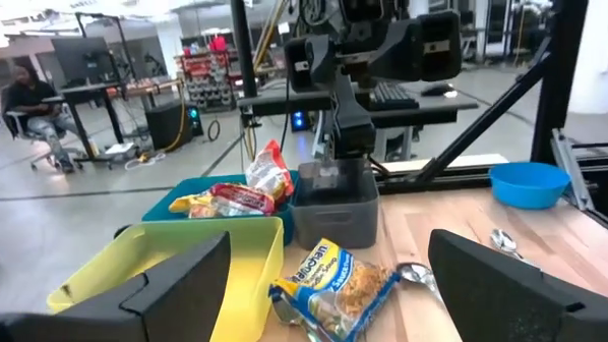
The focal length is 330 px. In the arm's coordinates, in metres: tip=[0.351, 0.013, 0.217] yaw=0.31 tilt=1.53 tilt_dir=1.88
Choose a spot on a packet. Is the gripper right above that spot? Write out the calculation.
Packet: at (335, 291)
Going straight down, the gripper lands: below the image
Offset right in the image ≈ 0.005 m
Offset up in the image ≈ 0.202 m
Image right, in the arm's axes = (cos(yaw), sin(yaw)) = (cos(0.31), sin(0.31)) = (0.952, 0.305)
Image up, in the arm's axes = (-sin(yaw), cos(yaw)) = (-0.305, 0.952)
Move = offset right × image right + offset up × image up = 0.005 × (0.952, 0.305) + 0.202 × (-0.305, 0.952) = (-0.057, 0.194) m
New position = tip + move = (0.351, 0.013) + (-0.057, 0.194) = (0.294, 0.207) m
Distance to move = √((-0.057)² + 0.194²) = 0.202 m
Lined up (within 0.02 m)? 0.202 ≥ 0.02, so no
